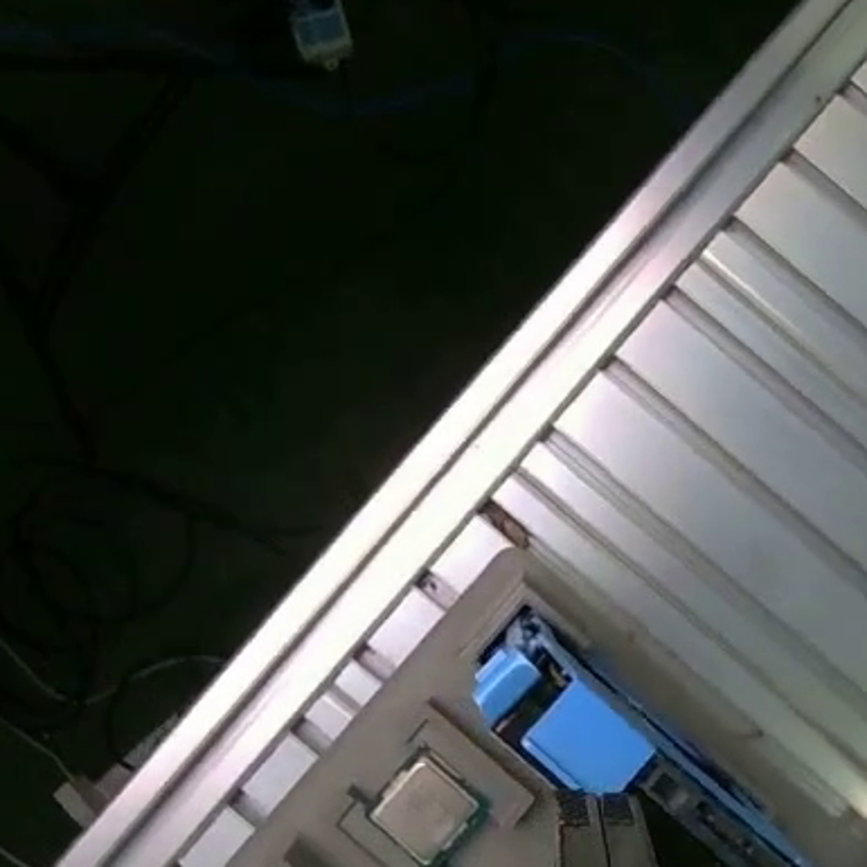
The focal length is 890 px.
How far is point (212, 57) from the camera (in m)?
1.196
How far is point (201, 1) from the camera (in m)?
1.209
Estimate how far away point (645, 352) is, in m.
0.378
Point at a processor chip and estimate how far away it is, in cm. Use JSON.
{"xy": [426, 811], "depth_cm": 34.8}
